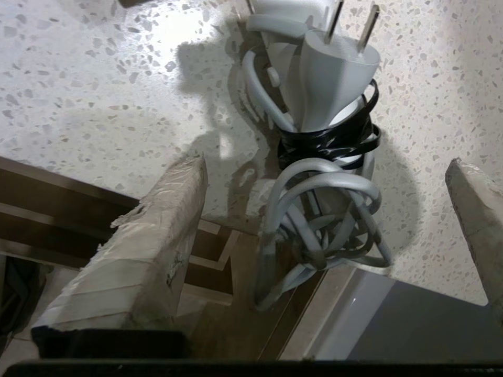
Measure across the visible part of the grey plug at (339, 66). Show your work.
Physical size ≈ 2.9 cm
Endpoints: (299, 66), (377, 66)
Size in pixels = 377 − 299 = 78 px
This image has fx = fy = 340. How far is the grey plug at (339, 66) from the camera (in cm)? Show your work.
Depth = focal length × physical size / size in pixels = 340 × 2.9 / 78 = 12.6 cm
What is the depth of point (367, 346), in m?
0.624
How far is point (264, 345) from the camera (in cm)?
67.4
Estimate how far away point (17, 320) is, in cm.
85.5
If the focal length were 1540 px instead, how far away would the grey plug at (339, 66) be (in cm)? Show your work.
Depth = focal length × physical size / size in pixels = 1540 × 2.9 / 78 = 57.3 cm
